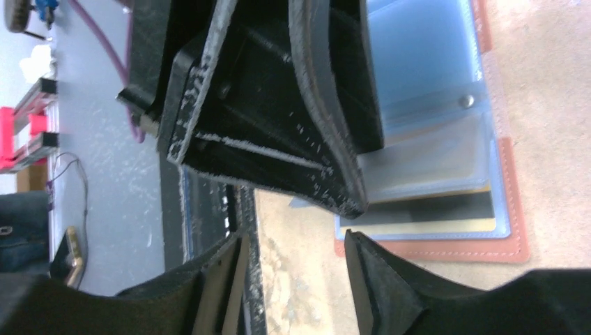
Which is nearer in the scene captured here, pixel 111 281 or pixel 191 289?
pixel 191 289

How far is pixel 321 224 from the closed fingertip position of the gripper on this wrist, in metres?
0.071

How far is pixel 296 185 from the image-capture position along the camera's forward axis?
0.125 metres

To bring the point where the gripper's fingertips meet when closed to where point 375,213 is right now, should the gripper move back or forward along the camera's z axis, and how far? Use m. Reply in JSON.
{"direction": "forward", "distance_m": 0.043}

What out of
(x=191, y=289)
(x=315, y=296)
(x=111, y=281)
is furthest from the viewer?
(x=111, y=281)

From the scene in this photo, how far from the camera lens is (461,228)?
158 mm

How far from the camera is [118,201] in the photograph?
1.360 feet

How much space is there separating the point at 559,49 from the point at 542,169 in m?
0.054

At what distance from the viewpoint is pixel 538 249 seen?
0.138 meters

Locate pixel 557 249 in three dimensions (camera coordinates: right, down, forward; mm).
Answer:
(115, 35, 134)

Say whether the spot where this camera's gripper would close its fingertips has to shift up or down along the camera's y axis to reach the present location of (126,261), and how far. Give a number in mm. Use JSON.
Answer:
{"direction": "down", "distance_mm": 84}

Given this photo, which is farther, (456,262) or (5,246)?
(5,246)

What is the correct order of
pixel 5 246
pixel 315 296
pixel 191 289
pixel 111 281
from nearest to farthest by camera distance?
pixel 191 289, pixel 315 296, pixel 111 281, pixel 5 246

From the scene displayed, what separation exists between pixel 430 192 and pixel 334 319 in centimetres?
11.0

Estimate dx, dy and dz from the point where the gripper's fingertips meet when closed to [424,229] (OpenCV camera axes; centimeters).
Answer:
(7.2, -0.3, 2.4)

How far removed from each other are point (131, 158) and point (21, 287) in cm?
40.5

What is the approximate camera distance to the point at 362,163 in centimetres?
19.4

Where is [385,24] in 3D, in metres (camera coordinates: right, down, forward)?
(0.052, -0.089, 0.184)

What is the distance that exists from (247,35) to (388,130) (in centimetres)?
12.2

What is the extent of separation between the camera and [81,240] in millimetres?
504

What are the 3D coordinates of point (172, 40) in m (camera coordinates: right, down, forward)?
(-0.036, -0.036, 0.083)

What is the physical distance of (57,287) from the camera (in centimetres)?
3.9

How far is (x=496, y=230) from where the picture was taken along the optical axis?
0.149 meters

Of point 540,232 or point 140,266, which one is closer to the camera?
point 540,232

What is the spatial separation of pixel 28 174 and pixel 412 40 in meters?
1.405

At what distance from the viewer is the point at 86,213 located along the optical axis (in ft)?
1.612

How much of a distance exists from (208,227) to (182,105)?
221 millimetres
